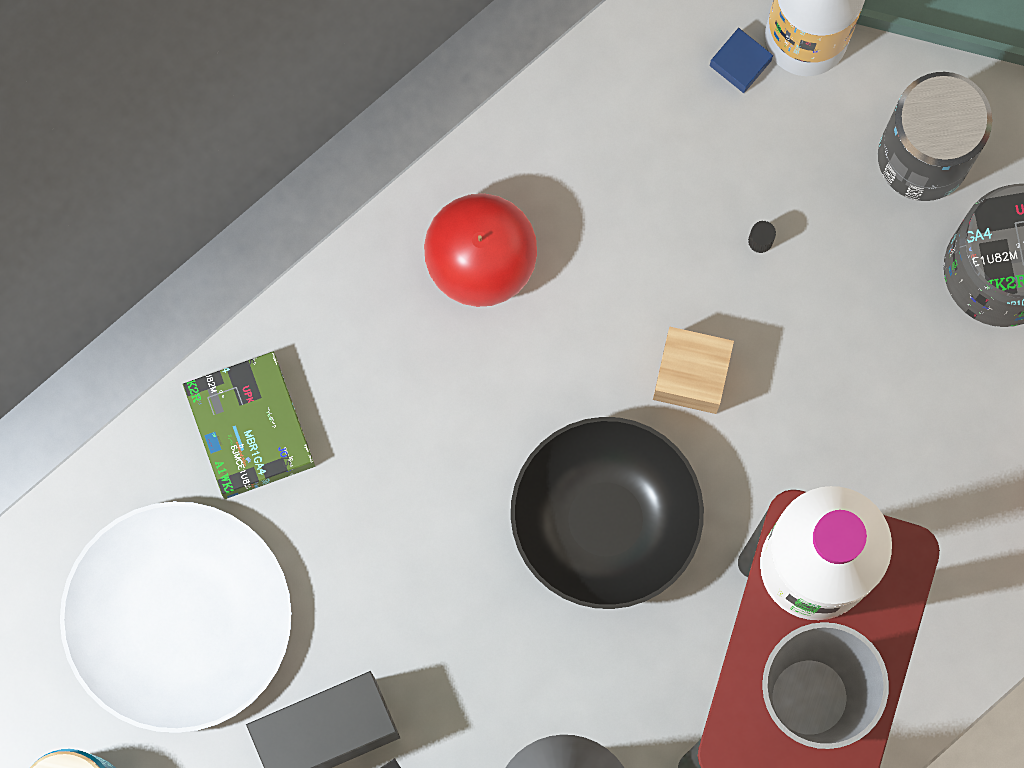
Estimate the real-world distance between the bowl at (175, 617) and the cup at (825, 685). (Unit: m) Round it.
0.5m.
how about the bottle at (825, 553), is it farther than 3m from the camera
No.
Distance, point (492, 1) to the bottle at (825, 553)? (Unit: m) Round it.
1.2m.
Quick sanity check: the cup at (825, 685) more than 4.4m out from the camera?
No.
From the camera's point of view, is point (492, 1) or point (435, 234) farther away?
Point (492, 1).
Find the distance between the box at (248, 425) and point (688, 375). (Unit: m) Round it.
0.3m.
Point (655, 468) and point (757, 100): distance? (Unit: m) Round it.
0.3m.
